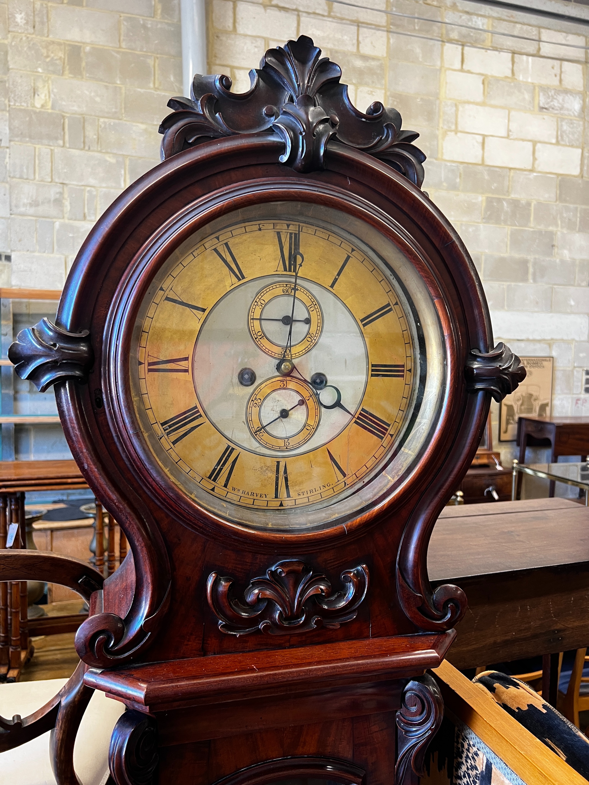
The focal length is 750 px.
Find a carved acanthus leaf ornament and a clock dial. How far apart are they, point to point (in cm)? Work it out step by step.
Carved acanthus leaf ornament: pixel (291, 113), depth ≈ 73.3 cm
Clock dial: pixel (282, 366), depth ≈ 76.3 cm
Offset across the image ≈ 24.6 cm
Depth offset = 76.3 − 73.3 = 3.0 cm
Straight-line distance = √(offset across the image² + depth offset²) = √(24.6² + 3.0²) = 24.8 cm
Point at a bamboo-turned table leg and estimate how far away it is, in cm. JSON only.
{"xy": [14, 602], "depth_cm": 203.3}
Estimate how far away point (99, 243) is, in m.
0.70
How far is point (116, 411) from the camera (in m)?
0.70
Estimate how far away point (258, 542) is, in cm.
73.3
